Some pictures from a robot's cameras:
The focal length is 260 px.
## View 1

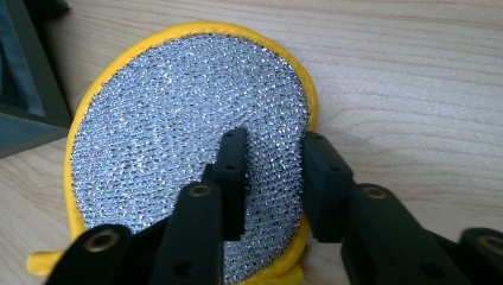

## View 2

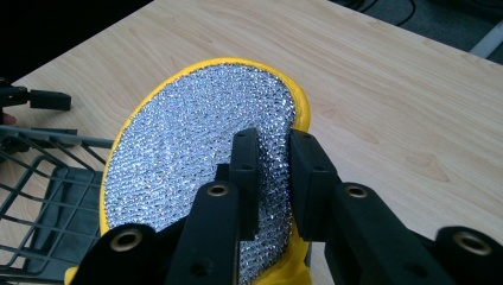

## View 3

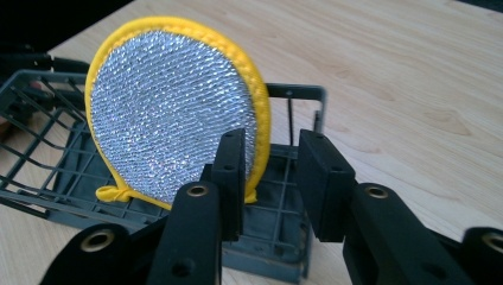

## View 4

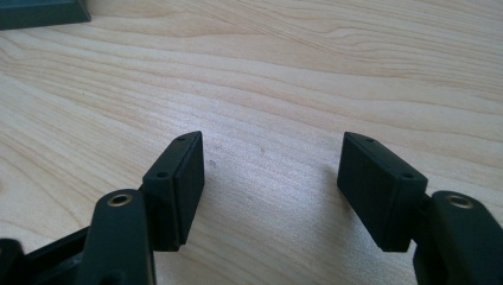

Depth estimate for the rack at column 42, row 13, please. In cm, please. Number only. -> 15.0
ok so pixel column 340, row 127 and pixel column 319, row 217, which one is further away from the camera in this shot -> pixel column 340, row 127
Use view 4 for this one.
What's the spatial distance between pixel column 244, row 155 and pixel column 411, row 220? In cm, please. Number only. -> 6.6
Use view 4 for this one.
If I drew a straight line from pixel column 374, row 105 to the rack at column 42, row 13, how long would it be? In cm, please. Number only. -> 19.3
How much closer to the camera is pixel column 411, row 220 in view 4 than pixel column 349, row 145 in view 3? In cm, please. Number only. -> 16.3
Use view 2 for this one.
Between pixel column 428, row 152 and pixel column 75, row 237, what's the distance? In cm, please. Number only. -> 32.0
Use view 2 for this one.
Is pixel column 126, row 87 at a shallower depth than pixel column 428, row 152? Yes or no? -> no
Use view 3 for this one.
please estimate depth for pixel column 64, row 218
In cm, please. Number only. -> 22.4
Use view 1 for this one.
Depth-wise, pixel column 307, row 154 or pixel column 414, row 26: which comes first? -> pixel column 307, row 154
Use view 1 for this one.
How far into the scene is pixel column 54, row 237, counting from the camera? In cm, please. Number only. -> 15.2
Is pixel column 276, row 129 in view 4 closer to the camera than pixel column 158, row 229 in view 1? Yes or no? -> no
